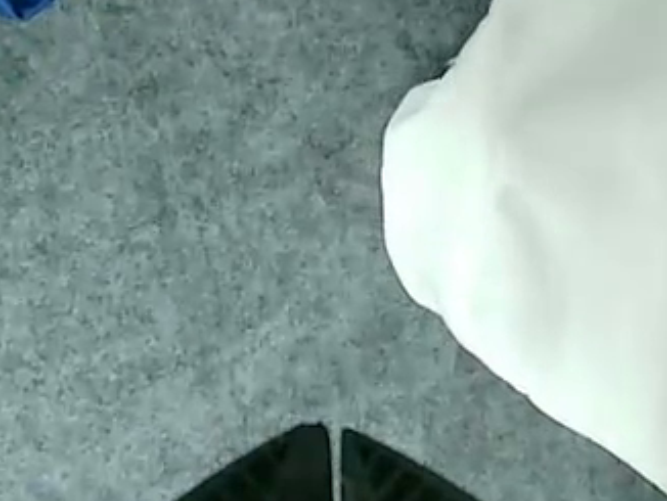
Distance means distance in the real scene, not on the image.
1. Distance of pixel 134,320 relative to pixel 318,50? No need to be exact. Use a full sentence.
The Euclidean distance from pixel 318,50 to pixel 134,320 measures 7 cm.
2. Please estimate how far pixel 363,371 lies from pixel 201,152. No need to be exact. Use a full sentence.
The Euclidean distance from pixel 363,371 to pixel 201,152 measures 6 cm.
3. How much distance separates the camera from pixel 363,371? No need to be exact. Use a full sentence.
Measured from the camera, pixel 363,371 is 22 cm away.
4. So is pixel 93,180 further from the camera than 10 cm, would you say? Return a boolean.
true
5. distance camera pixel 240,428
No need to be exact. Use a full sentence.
The depth of pixel 240,428 is 22 cm.
